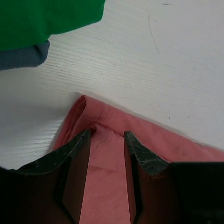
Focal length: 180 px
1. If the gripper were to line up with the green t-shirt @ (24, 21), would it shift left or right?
left
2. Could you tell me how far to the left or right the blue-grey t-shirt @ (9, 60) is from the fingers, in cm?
left 5.8 cm
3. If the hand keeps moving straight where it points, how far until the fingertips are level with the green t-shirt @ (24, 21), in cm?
1.1 cm
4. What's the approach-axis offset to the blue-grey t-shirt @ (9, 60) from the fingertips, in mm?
13 mm
